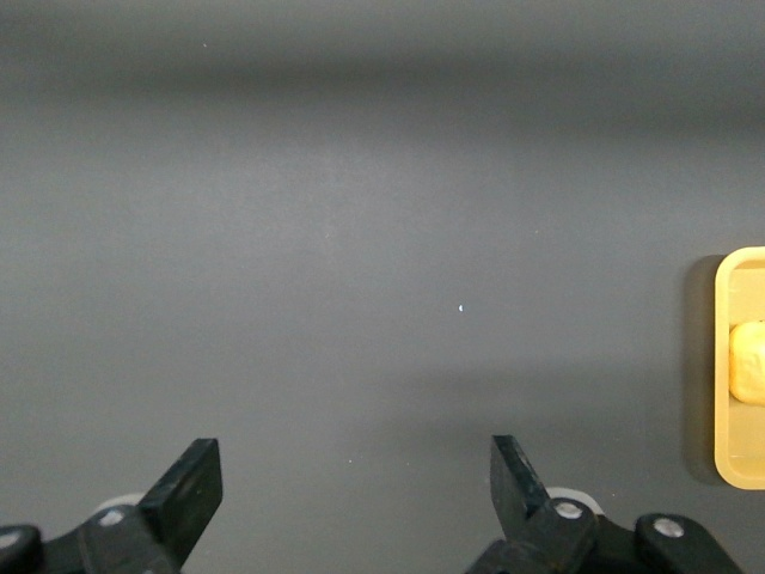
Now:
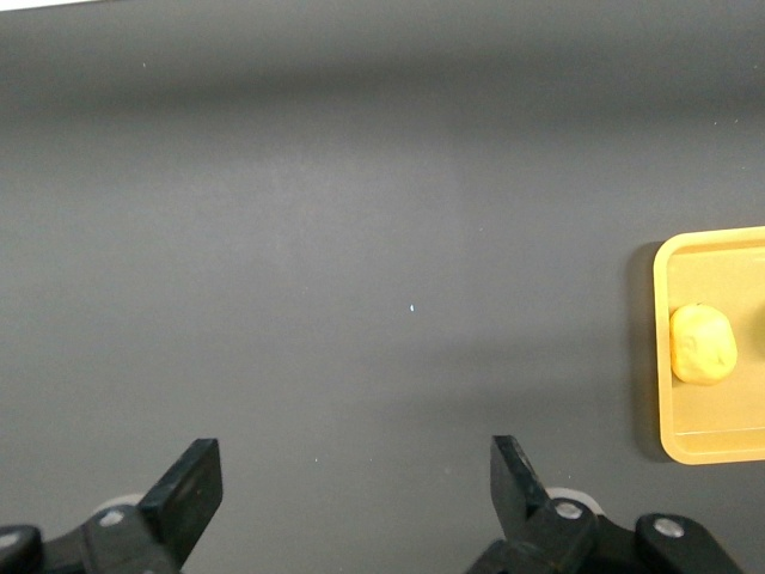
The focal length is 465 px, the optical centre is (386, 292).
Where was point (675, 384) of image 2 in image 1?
[733, 404]
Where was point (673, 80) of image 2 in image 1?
[743, 91]
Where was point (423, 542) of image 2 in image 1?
[457, 556]
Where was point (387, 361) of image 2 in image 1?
[432, 362]
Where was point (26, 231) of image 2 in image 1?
[70, 206]
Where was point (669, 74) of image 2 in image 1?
[739, 85]
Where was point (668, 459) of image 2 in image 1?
[722, 483]
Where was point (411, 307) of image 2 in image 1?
[460, 308]
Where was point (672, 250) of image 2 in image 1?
[735, 264]
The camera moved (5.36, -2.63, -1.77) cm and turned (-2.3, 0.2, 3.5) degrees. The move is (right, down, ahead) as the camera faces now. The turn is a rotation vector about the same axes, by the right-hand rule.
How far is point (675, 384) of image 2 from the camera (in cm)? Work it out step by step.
Match in image 1: (733, 404)
Lens distortion: small
With the camera's turn undone = (733, 404) rotated by (2.3, -0.2, -3.5) degrees = (733, 363)
Parallax in x = 733 - 675 = 58 px
Pixels from centre = 733 - 386 = 347 px
Depth = (focal length * move right - pixels from centre * move ahead) / parallax = (465 * 5.36 - 347 * (-1.77)) / 58 = (2492.4 - (-614.19)) / 58 = 3106.59 / 58 = 53.6 cm
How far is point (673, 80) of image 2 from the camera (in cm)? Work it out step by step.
Match in image 1: (743, 91)
Lens distortion: small
With the camera's turn undone = (743, 91) rotated by (2.3, -0.2, -3.5) degrees = (734, 47)
Parallax in x = 734 - 673 = 61 px
Pixels from centre = 734 - 386 = 348 px
Depth = (focal length * move right - pixels from centre * move ahead) / parallax = (465 * 5.36 - 348 * (-1.77)) / 61 = (2492.4 - (-615.96)) / 61 = 3108.36 / 61 = 51.0 cm
